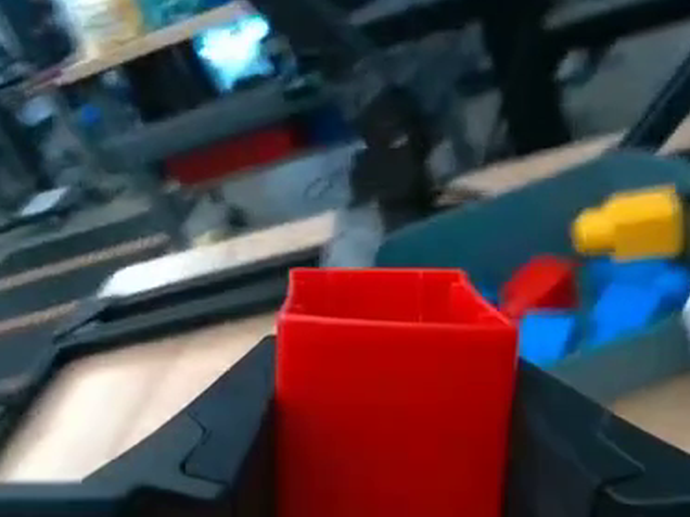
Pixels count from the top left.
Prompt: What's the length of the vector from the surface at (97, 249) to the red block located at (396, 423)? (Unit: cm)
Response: 347.9

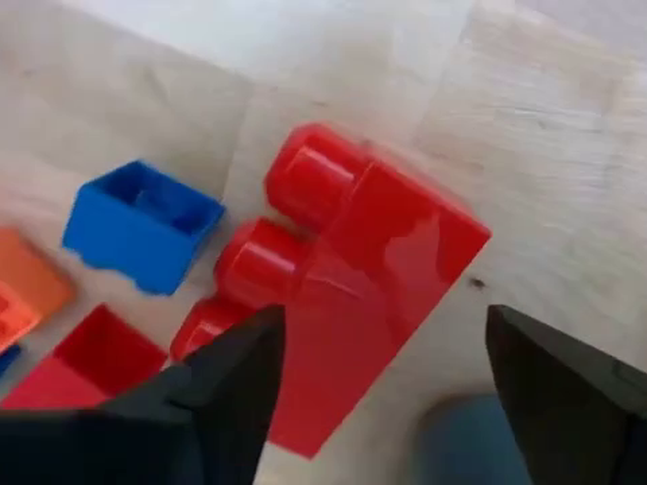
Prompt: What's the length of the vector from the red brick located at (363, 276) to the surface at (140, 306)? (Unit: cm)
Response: 8.7

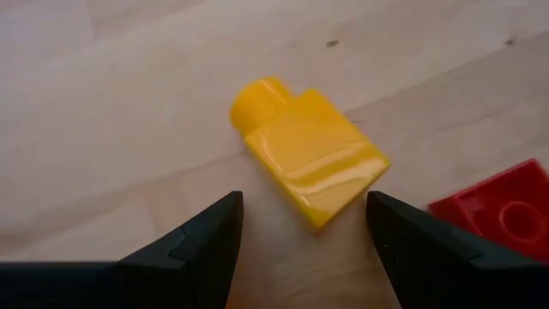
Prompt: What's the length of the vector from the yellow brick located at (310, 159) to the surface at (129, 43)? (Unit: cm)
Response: 11.3

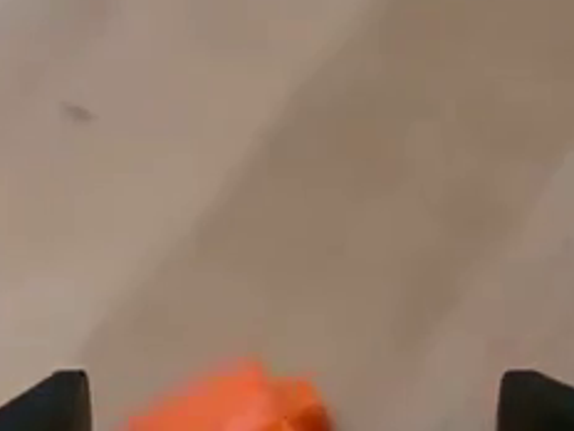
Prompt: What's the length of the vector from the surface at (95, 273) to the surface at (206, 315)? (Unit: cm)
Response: 2.4

